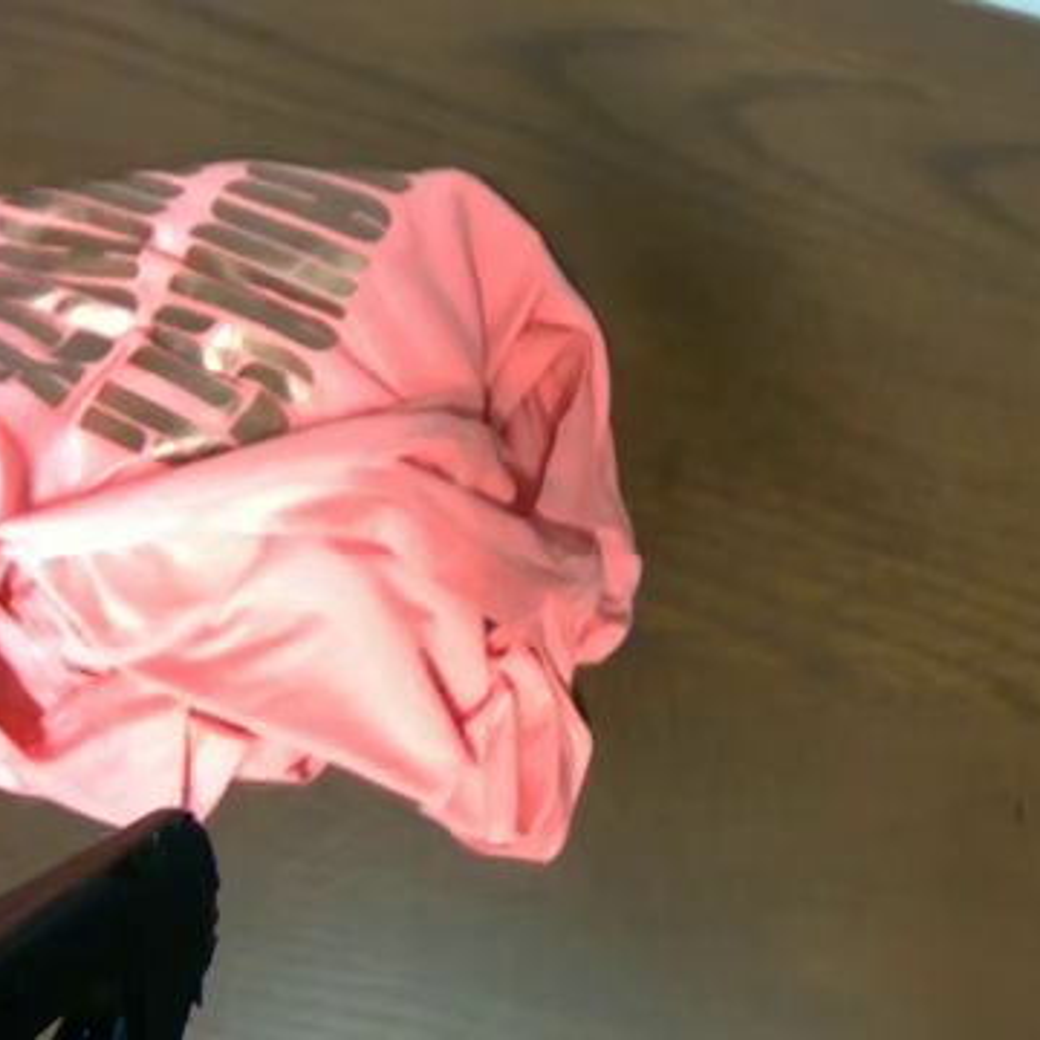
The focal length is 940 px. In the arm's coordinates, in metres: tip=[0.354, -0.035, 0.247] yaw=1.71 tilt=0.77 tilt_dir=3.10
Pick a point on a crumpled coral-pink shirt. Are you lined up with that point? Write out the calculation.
Crumpled coral-pink shirt: pixel (206, 492)
Where the gripper would land, going straight down: (519, 820)
Error right in the image: about -0.108 m
Error up in the image: about 0.102 m
Image right, in the arm's axes = (cos(yaw), sin(yaw)) = (cos(1.71), sin(1.71)) = (-0.139, 0.990)
Image up, in the arm's axes = (-sin(yaw), cos(yaw)) = (-0.990, -0.139)
Move = error right * image right + error up * image up = -0.108 * (-0.139, 0.990) + 0.102 * (-0.990, -0.139) = (-0.086, -0.121) m
Target = tip + move = (0.354, -0.035) + (-0.086, -0.121) = (0.268, -0.156) m
Length of the move = sqrt((-0.086)^2 + (-0.121)^2) = 0.148 m
Lined up (within 0.02 m)? 0.148 >= 0.02, so no
